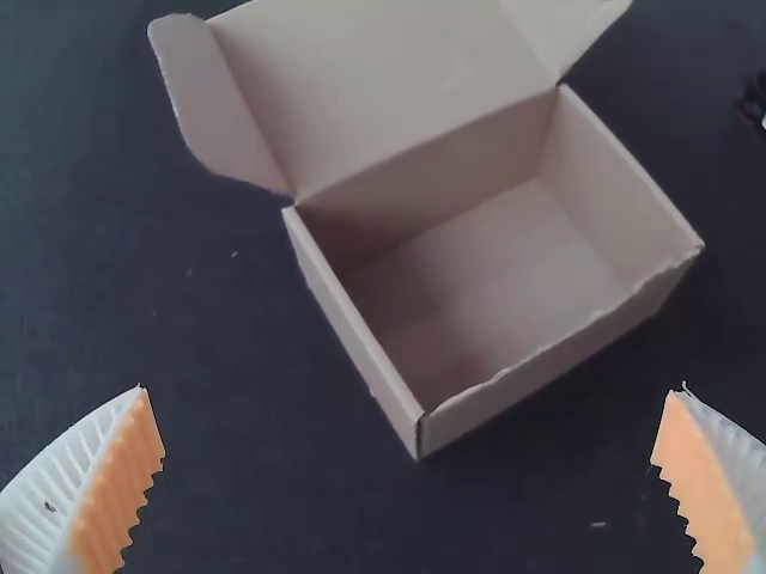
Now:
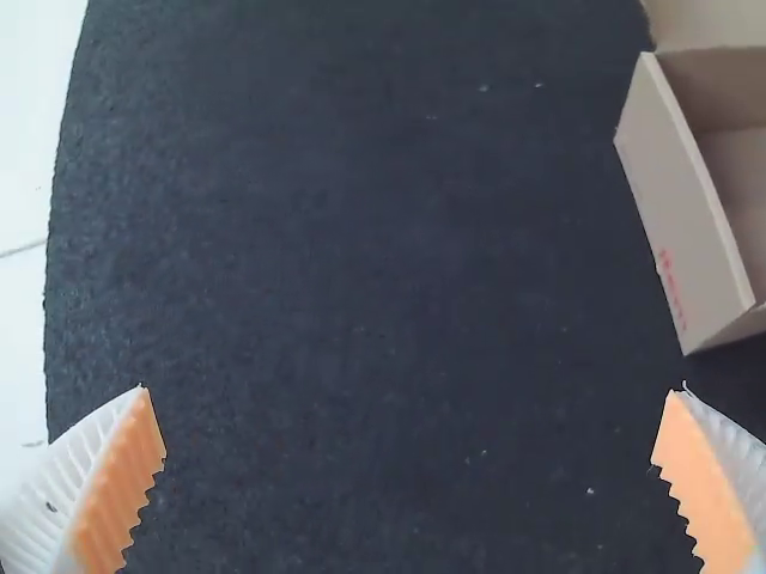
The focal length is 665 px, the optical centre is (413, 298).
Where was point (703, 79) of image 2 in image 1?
[360, 204]
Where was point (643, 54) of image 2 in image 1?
[284, 210]
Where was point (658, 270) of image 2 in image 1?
[372, 394]
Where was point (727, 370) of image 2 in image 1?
[468, 462]
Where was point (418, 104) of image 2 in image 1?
[140, 304]
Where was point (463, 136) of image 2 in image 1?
[180, 324]
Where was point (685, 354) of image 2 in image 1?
[418, 462]
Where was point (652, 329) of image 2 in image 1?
[381, 448]
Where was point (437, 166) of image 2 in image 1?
[164, 357]
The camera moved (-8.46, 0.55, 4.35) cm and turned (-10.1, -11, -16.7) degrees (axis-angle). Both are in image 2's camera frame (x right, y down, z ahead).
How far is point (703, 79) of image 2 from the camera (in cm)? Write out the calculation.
Same point in image 1: (360, 204)
Lens distortion: too large to triangulate
Estimated depth ≈ 28.3 cm
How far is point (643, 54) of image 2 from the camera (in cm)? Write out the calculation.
Same point in image 1: (284, 210)
Lens distortion: too large to triangulate
Estimated depth ≈ 26.3 cm
